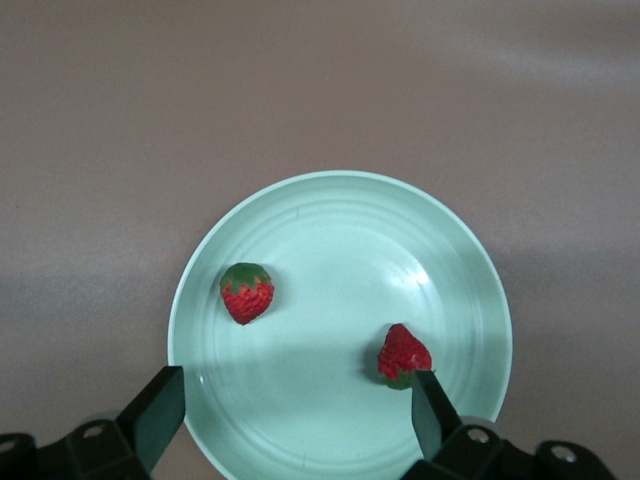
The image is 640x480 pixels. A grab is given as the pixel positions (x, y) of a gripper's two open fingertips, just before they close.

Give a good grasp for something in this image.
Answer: [[366, 389], [424, 321]]

